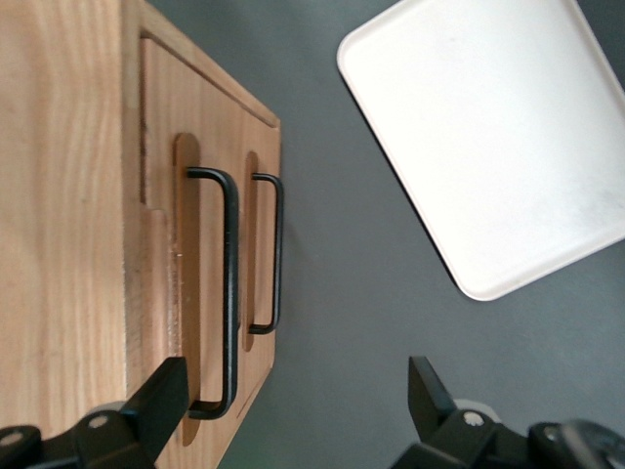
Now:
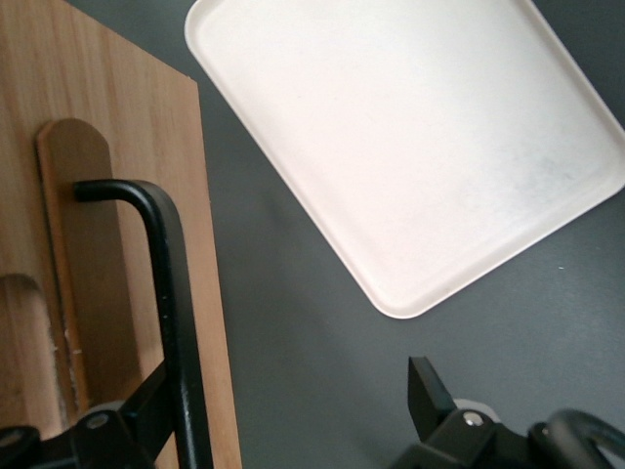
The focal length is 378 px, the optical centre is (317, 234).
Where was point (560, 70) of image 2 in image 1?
out of view
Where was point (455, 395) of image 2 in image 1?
[511, 365]
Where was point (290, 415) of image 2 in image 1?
[373, 371]
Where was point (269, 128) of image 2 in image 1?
[394, 140]
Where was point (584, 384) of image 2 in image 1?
[611, 364]
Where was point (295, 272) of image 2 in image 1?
[397, 255]
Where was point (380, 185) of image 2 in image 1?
[476, 195]
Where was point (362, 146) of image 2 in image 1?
[467, 163]
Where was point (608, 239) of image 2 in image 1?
out of view
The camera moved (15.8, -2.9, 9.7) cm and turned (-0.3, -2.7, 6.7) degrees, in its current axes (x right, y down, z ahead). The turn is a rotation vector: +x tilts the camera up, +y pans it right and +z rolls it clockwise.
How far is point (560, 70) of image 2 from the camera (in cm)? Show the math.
Same point in image 1: out of view, so can't triangulate
Estimated depth ≈ 33.2 cm
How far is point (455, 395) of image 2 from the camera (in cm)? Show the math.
Same point in image 1: (511, 365)
Lens distortion: small
Without the rotation = (511, 365) rotated by (0.3, 2.7, -6.7) degrees = (548, 341)
Shift in x = 548 − 455 = 93 px
Pixels from centre = 548 − 317 = 231 px
Depth = (focal length × move right − pixels from centre × move ahead) ÷ shift = (378 × 15.8 − 231 × 9.7) ÷ 93 = (5972.4 − 2240.7) ÷ 93 = 3731.7 ÷ 93 = 40.1 cm
